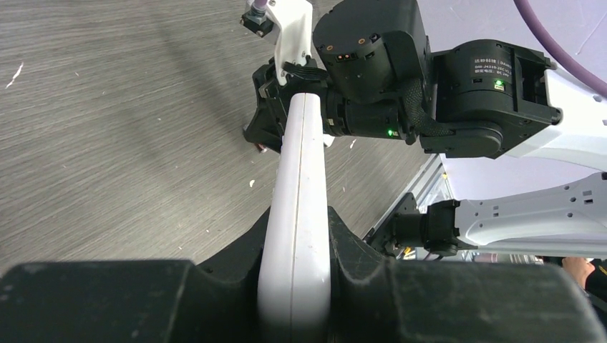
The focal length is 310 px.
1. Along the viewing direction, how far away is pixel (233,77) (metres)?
Approximately 0.399m.
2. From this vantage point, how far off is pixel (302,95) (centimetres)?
16.4cm, roughly.
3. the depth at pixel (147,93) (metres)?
About 0.320m.
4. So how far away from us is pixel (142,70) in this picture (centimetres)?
32.0cm from the camera.
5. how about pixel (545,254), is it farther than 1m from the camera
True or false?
false
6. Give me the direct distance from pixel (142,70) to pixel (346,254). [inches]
Estimated: 12.7in.
